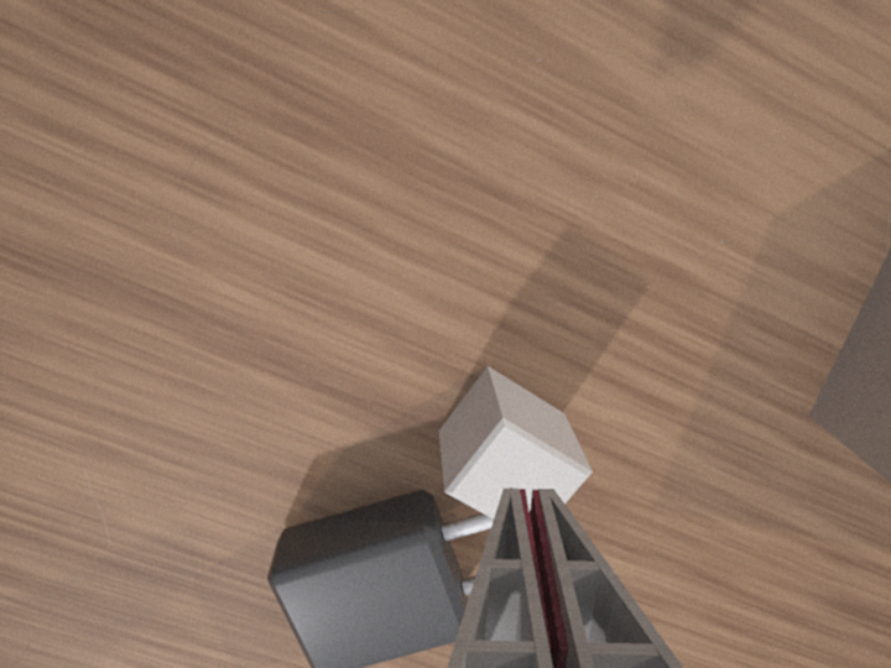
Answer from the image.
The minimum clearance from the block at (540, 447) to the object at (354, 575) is 7 mm.
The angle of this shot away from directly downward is 21 deg.
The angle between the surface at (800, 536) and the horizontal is 0 deg.
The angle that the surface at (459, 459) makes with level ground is 90 deg.
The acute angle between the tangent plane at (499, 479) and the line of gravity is 90 deg.
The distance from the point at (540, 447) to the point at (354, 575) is 59 mm.
